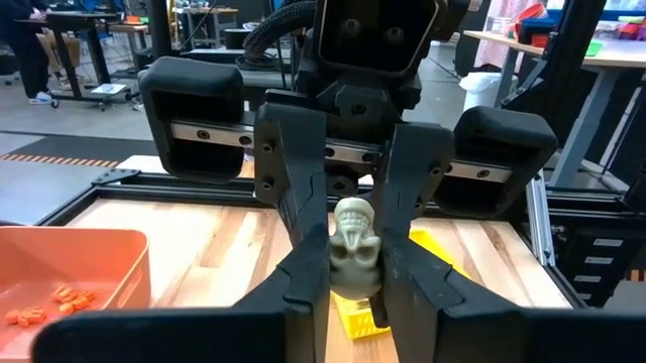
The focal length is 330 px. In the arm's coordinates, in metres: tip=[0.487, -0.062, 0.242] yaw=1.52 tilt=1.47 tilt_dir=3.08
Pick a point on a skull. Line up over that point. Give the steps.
Skull: pixel (355, 243)
Spot straight below the gripper: (356, 241)
Offset right in the image ≈ -0.001 m
Offset up in the image ≈ -0.011 m
Image right, in the arm's axes = (cos(yaw), sin(yaw)) = (cos(1.52), sin(1.52)) = (0.051, 0.999)
Image up, in the arm's axes = (-sin(yaw), cos(yaw)) = (-0.999, 0.051)
Move = offset right × image right + offset up × image up = -0.001 × (0.051, 0.999) + (-0.011) × (-0.999, 0.051) = (0.011, -0.002) m
New position = tip + move = (0.487, -0.062) + (0.011, -0.002) = (0.498, -0.064) m
Length of the move = √(0.011² + (-0.002)²) = 0.011 m
Lined up before the move (within 0.02 m)? 0.011 < 0.02, so yes
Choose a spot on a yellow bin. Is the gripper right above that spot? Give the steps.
Yellow bin: pixel (355, 314)
Spot straight below the gripper: (356, 241)
Offset right in the image ≈ 0.031 m
Offset up in the image ≈ 0.154 m, after correcting for the viewing angle (in raw pixels, the point is below the landing spot)
Image right, in the arm's axes = (cos(yaw), sin(yaw)) = (cos(1.52), sin(1.52)) = (0.051, 0.999)
Image up, in the arm's axes = (-sin(yaw), cos(yaw)) = (-0.999, 0.051)
Move = offset right × image right + offset up × image up = 0.031 × (0.051, 0.999) + 0.154 × (-0.999, 0.051) = (-0.152, 0.039) m
New position = tip + move = (0.487, -0.062) + (-0.152, 0.039) = (0.335, -0.023) m
Length of the move = √((-0.152)² + 0.039²) = 0.157 m
Lined up (within 0.02 m)? 0.157 ≥ 0.02, so no
